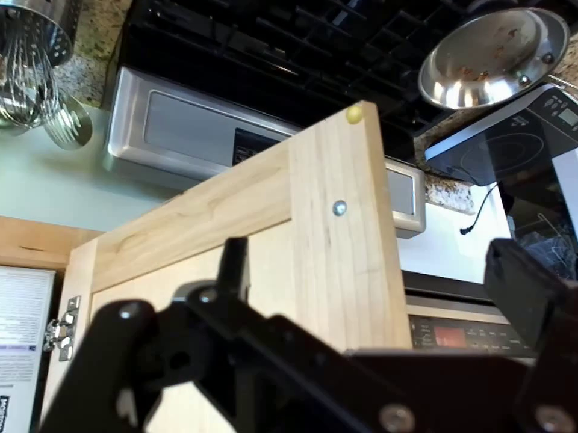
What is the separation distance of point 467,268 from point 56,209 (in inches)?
45.84

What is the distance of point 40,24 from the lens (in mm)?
608

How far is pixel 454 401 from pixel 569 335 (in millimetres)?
31

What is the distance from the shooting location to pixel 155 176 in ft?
2.53

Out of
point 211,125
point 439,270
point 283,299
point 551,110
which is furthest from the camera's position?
point 439,270

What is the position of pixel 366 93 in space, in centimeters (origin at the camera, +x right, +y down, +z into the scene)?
(17.7, -28.3, 101.5)

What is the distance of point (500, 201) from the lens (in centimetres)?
162.6

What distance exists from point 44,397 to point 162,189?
1.648 ft

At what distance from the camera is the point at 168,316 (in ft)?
0.38

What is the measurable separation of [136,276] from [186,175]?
44.2 cm

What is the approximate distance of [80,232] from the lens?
1.573 feet

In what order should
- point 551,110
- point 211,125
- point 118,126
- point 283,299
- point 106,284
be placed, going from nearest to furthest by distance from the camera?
point 283,299 → point 106,284 → point 118,126 → point 211,125 → point 551,110

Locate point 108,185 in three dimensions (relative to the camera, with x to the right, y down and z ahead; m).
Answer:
(-0.339, -0.058, 0.830)

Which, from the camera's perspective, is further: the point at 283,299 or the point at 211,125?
the point at 211,125

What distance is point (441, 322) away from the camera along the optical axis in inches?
24.15

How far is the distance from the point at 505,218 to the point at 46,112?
1517 mm

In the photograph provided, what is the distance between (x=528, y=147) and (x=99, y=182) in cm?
106.3

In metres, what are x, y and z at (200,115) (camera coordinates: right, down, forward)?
(-0.163, -0.187, 0.812)

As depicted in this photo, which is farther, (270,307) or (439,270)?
(439,270)

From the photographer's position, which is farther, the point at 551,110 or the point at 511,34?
the point at 551,110

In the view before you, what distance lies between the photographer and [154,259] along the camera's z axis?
0.34 metres

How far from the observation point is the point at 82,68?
2.798 ft

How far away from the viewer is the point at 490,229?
154.2cm
